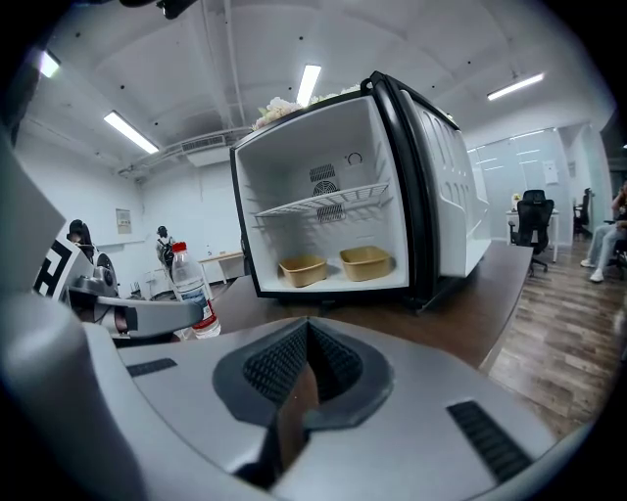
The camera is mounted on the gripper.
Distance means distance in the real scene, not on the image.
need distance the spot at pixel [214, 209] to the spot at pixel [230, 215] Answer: 0.45 m
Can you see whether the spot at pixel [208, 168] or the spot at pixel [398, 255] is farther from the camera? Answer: The spot at pixel [208, 168]
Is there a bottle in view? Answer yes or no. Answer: Yes
